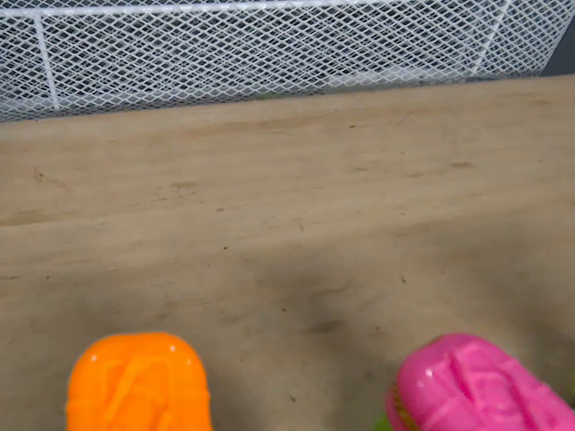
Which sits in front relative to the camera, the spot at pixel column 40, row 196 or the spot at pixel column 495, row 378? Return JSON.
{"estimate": "spot at pixel column 495, row 378"}
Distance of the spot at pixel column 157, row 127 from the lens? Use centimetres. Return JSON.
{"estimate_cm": 18.4}
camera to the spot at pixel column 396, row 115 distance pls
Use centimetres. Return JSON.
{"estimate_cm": 21.6}
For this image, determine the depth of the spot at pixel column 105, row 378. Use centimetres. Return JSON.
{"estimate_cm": 7.3}
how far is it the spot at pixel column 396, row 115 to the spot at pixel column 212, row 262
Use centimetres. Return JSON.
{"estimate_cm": 11.7}
